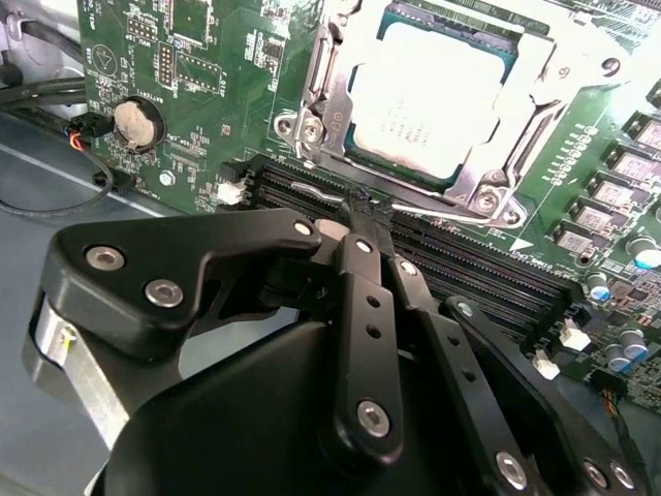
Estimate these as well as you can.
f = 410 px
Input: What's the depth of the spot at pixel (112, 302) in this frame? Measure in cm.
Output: 6.5 centimetres
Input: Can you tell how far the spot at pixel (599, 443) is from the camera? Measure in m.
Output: 0.084 metres
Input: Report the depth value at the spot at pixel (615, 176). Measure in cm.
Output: 13.4 centimetres
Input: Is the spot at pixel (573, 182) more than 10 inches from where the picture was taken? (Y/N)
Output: N
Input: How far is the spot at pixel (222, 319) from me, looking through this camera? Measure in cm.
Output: 10.0 centimetres
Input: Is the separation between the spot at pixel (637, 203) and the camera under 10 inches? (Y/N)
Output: Y
